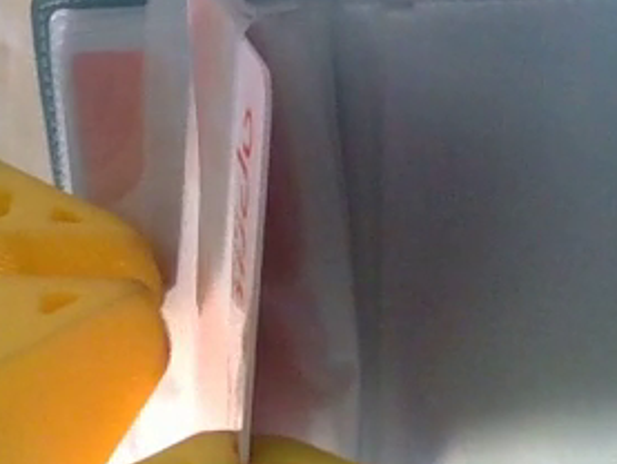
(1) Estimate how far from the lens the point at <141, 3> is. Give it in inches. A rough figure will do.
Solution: 6
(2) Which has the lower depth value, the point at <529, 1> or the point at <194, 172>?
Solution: point at <529, 1>
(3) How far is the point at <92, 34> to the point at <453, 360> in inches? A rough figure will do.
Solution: 3
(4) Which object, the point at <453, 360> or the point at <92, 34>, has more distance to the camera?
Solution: point at <92, 34>
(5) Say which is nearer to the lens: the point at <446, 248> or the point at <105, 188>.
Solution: point at <446, 248>
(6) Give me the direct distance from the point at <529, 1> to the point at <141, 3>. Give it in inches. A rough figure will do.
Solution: 3
